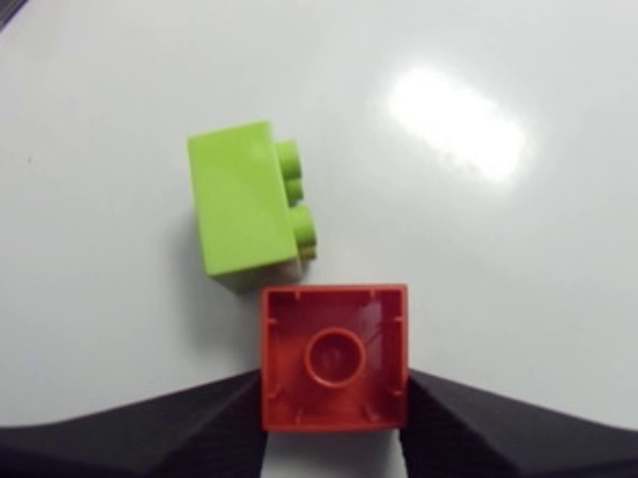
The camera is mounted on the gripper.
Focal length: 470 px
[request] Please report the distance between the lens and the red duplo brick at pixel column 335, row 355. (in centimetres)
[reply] 10.0 centimetres
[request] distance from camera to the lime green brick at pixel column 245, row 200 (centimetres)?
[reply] 9.4 centimetres
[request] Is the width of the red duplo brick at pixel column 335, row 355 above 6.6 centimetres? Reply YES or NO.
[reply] NO
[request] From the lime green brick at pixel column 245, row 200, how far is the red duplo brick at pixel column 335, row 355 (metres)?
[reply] 0.039 metres
